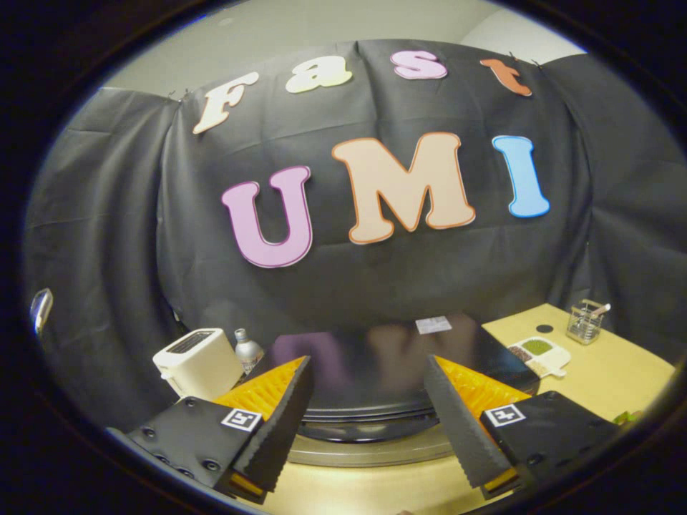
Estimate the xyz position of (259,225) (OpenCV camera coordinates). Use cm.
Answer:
(-24.5, -10.6, 64.4)

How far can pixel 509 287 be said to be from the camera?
22.43 inches

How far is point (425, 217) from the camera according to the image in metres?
0.566

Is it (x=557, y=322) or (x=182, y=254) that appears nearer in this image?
(x=557, y=322)

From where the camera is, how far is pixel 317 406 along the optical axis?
0.179 m

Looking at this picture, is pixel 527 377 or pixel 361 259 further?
pixel 361 259

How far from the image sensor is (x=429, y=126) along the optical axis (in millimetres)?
527

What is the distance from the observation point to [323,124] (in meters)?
0.565

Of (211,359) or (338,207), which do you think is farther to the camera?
(338,207)

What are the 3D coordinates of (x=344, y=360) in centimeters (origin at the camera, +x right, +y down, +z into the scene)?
(-0.2, 14.7, 26.9)

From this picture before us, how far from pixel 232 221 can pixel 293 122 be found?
1.257ft

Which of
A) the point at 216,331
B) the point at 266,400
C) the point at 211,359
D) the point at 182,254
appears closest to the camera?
the point at 266,400

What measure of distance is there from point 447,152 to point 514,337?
0.599m

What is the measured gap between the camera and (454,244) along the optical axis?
1.876 feet

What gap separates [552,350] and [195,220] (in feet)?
3.591

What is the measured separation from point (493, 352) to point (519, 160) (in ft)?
2.179

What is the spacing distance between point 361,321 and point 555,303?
0.707m

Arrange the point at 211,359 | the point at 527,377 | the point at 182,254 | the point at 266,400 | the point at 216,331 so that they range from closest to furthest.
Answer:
1. the point at 266,400
2. the point at 527,377
3. the point at 211,359
4. the point at 216,331
5. the point at 182,254

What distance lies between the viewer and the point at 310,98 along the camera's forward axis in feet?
1.836

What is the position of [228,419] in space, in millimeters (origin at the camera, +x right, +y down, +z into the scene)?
(-47, 69, 60)

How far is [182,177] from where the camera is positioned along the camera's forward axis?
660 mm

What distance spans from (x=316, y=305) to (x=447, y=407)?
0.591 meters

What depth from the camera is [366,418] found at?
15.7cm
